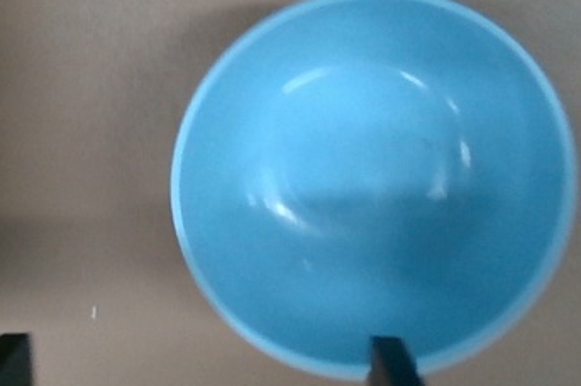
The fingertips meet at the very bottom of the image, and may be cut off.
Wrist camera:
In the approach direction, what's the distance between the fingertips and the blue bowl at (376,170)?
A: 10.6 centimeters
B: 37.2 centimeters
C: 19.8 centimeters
A
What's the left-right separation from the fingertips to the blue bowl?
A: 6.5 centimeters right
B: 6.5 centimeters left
A
